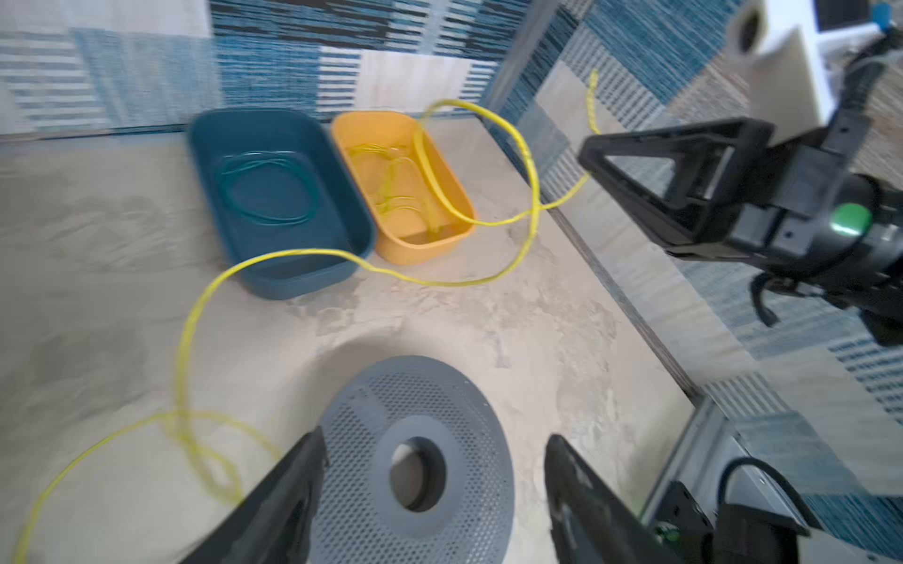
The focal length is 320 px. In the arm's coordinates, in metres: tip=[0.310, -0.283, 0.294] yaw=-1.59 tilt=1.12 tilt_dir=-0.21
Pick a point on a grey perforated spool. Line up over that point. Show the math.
Grey perforated spool: at (409, 398)
Where the gripper would land: (336, 493)
Offset right in the image ≈ 0.058 m
Offset up in the image ≈ 0.074 m
Image right, in the arm's axes = (cos(yaw), sin(yaw)) = (cos(-1.59), sin(-1.59)) = (-0.019, -1.000)
Image up, in the arm's axes = (-sin(yaw), cos(yaw)) = (1.000, -0.019)
Move = offset right × image right + offset up × image up = 0.058 × (-0.019, -1.000) + 0.074 × (1.000, -0.019) = (0.073, -0.059) m
Goal = tip + move = (0.310, -0.283) + (0.073, -0.059) = (0.383, -0.342) m
Distance to move = √(0.073² + (-0.059)²) = 0.094 m
Lined up before the move (within 0.02 m)? 0.094 ≥ 0.02, so no
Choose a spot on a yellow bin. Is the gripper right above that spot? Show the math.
Yellow bin: at (421, 231)
Where the gripper would land: (336, 493)
Offset right in the image ≈ 0.086 m
Offset up in the image ≈ 0.334 m
Image right, in the arm's axes = (cos(yaw), sin(yaw)) = (cos(-1.59), sin(-1.59)) = (-0.019, -1.000)
Image up, in the arm's axes = (-sin(yaw), cos(yaw)) = (1.000, -0.019)
Move = offset right × image right + offset up × image up = 0.086 × (-0.019, -1.000) + 0.334 × (1.000, -0.019) = (0.332, -0.092) m
Goal = tip + move = (0.310, -0.283) + (0.332, -0.092) = (0.642, -0.375) m
Distance to move = √(0.332² + (-0.092)²) = 0.345 m
Lined up (within 0.02 m)? 0.345 ≥ 0.02, so no
